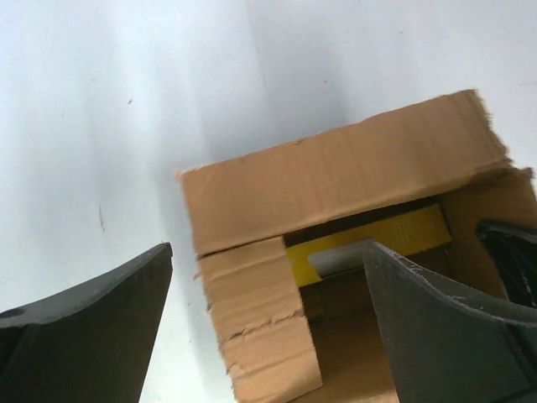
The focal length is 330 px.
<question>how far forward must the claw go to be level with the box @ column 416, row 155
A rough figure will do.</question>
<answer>Around 7 centimetres forward.</answer>
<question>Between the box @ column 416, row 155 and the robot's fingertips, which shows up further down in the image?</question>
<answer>In the image, the robot's fingertips appear further down.</answer>
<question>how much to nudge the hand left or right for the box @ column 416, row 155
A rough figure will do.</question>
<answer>Looks like 9 centimetres right.</answer>
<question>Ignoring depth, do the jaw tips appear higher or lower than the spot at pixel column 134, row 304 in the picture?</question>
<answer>The jaw tips are higher in the picture.</answer>
